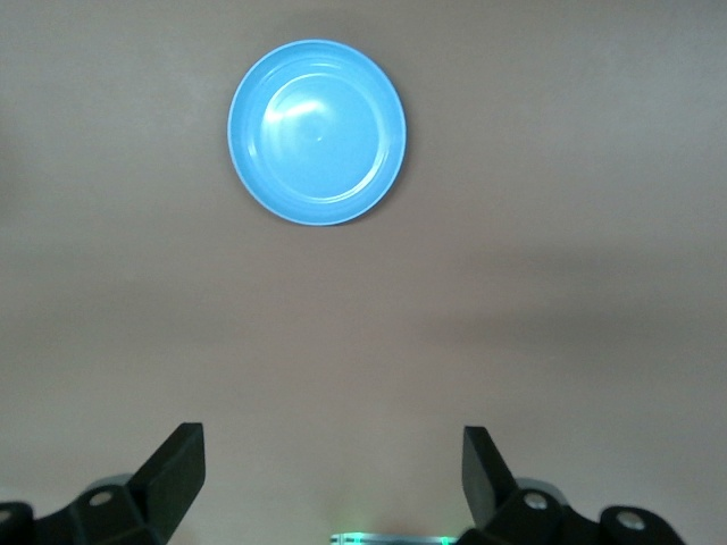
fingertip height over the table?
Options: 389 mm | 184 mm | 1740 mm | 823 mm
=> 389 mm
